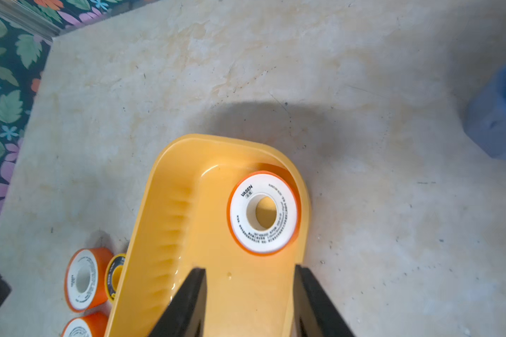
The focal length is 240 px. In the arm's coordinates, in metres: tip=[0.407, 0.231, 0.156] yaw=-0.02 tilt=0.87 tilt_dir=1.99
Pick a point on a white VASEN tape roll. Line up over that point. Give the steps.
White VASEN tape roll: at (263, 240)
Spot straight below the gripper: (311, 252)
Gap right in the picture: about -0.034 m
Gap up in the picture: about 0.009 m
Picture right, in the arm's axes = (cos(yaw), sin(yaw)) = (cos(-0.02), sin(-0.02)) = (1.000, -0.020)
Picture up, in the arm's axes = (-sin(yaw), cos(yaw)) = (0.020, 1.000)
Move = gap right * picture right + gap up * picture up = -0.034 * (1.000, -0.020) + 0.009 * (0.020, 1.000) = (-0.034, 0.010) m
Goal = tip + move = (0.407, 0.231) + (-0.034, 0.010) = (0.373, 0.241) m
Length of the move = sqrt((-0.034)^2 + 0.010^2) = 0.035 m
Lined up before moving (within 0.02 m)? 0.035 >= 0.02, so no
